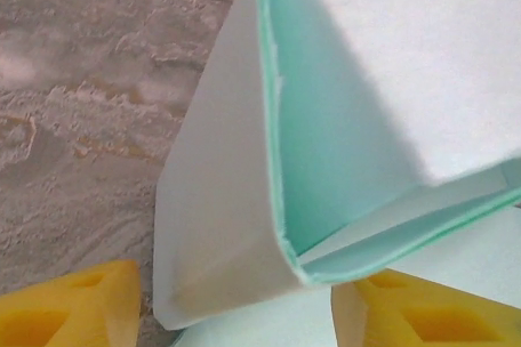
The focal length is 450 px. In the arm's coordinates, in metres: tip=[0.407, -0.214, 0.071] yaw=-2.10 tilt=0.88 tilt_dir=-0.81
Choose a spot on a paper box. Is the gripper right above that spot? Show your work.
Paper box: at (391, 94)
Going straight down, the gripper lands at: (182, 290)
Offset right in the image ≈ 0.001 m
Offset up in the image ≈ 0.019 m
Image right, in the arm's axes = (cos(yaw), sin(yaw)) = (cos(-2.10), sin(-2.10)) = (-0.505, -0.863)
Image up, in the arm's axes = (-sin(yaw), cos(yaw)) = (0.863, -0.505)
Move = offset right × image right + offset up × image up = 0.001 × (-0.505, -0.863) + 0.019 × (0.863, -0.505) = (0.016, -0.010) m
Target = tip + move = (0.407, -0.214) + (0.016, -0.010) = (0.423, -0.224) m
Length of the move = √(0.016² + (-0.010)²) = 0.019 m
Lined up (within 0.02 m)? 0.019 < 0.02, so yes
